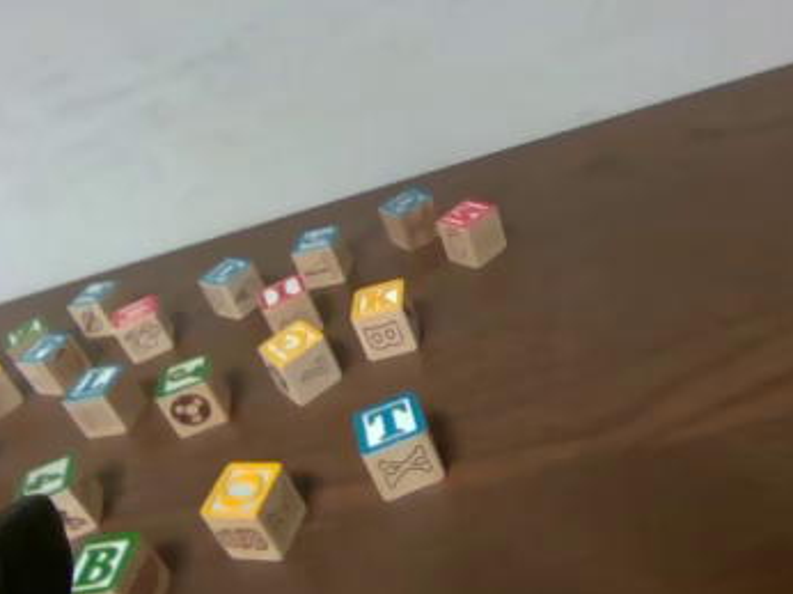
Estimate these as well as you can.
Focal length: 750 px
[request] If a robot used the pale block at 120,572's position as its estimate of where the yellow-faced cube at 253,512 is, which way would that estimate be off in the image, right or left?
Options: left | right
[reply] left
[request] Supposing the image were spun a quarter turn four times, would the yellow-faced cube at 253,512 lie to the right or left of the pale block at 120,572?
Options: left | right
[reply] right
